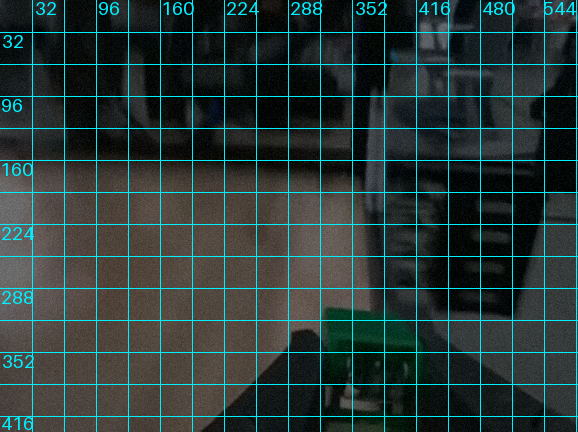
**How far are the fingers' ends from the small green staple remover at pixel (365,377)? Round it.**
1 centimeter.

